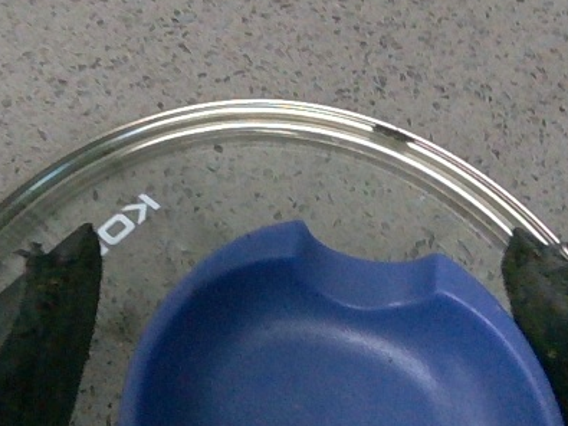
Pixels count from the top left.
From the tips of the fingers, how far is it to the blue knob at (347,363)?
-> 1.0 inches
